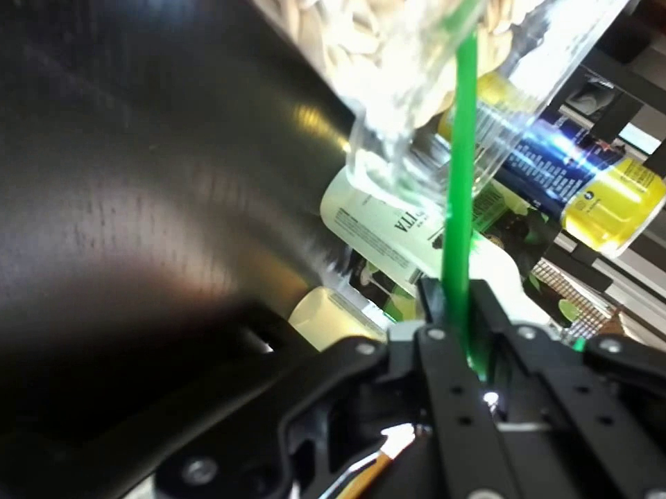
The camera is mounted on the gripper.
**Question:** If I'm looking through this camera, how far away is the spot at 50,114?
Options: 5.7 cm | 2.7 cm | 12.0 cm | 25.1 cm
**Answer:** 12.0 cm

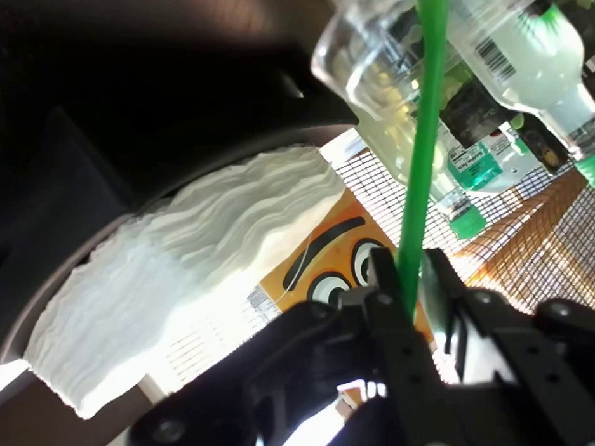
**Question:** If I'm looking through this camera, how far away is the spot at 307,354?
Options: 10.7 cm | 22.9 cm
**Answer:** 10.7 cm

